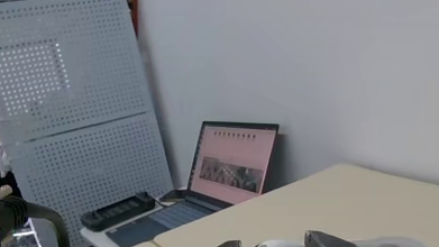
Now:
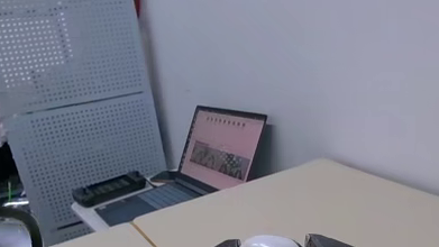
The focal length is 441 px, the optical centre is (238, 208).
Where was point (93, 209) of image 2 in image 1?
[104, 233]
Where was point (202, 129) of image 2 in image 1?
[210, 144]
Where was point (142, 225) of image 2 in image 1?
[162, 242]
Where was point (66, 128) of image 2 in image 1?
[70, 153]
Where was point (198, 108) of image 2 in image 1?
[204, 124]
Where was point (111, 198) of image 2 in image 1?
[121, 220]
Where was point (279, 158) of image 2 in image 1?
[294, 167]
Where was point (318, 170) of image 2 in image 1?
[337, 175]
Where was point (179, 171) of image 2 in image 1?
[188, 188]
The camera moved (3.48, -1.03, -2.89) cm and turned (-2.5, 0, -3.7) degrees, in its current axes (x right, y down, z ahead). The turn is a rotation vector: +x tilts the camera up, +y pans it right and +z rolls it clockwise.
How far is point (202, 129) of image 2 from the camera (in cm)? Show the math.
In image 1: (210, 144)
Lens distortion: small
Without the rotation = (210, 144) rotated by (2.5, 0, 3.7) degrees = (215, 123)
Shift in x = 215 − 202 = 13 px
Pixels from centre = 215 − 238 = -23 px
Depth = (focal length × move right − pixels from centre × move ahead) / shift = (441 × 3.48 − (-23) × (-2.89)) / 13 = (1534.68 − 66.47) / 13 = 1468.21 / 13 = 112.9 cm
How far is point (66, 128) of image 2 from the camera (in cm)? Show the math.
In image 1: (70, 153)
Lens distortion: small
Without the rotation = (70, 153) rotated by (2.5, 0, 3.7) degrees = (73, 123)
Shift in x = 73 − 66 = 7 px, too small to triangulate
Depth ≈ 131.6 cm
